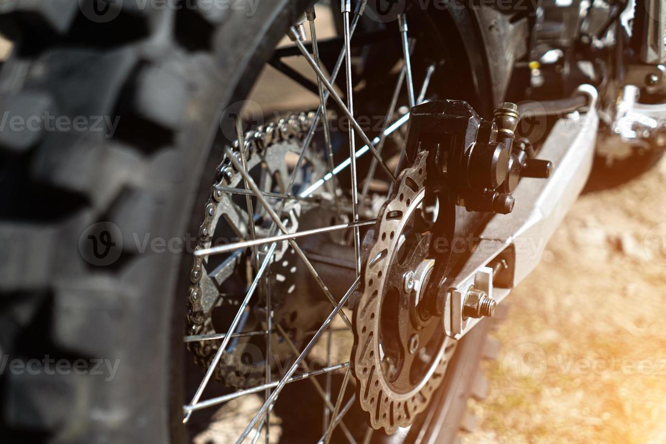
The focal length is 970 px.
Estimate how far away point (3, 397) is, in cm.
51.2
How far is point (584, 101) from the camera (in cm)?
86.7
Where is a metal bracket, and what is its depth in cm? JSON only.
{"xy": [527, 216], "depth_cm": 75.6}
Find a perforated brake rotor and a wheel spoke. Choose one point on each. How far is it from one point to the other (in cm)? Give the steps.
Perforated brake rotor: pixel (395, 316), depth ~ 68.9 cm
Wheel spoke: pixel (277, 390), depth ~ 66.6 cm
Difference in the image plane ~ 9.7 cm
Depth difference = 68.9 - 66.6 = 2.3 cm
Distance = sqrt(difference in the image plane**2 + depth difference**2) = sqrt(9.7**2 + 2.3**2) = 10.0 cm
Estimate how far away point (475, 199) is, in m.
0.697
